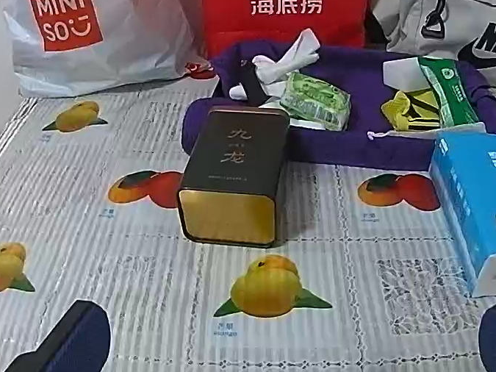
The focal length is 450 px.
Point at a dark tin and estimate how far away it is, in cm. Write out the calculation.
Pixel: (236, 179)
Edges: (184, 170), (279, 180)
Size in the image = sqrt((279 - 184)^2 + (180 - 170)^2) = 96 px
True size ≈ 7.8 cm
Depth = focal length * true size / size in the image = 450 * 7.8 / 96 = 36.6 cm
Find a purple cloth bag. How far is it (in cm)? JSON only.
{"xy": [405, 149], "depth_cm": 44.8}
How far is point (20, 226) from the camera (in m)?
0.382
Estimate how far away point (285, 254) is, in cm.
37.6
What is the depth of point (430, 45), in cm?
58.8
